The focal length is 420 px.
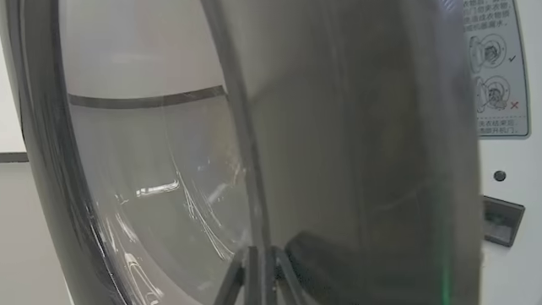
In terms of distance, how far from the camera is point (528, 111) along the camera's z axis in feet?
0.539

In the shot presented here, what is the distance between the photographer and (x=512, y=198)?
17.5 centimetres

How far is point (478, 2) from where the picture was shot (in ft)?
0.551

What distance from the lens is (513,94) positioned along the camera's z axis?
167 millimetres

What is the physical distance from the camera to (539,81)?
6.25 inches

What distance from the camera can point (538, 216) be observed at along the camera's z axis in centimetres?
16.6

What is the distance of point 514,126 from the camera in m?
0.169

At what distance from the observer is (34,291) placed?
79.2 cm
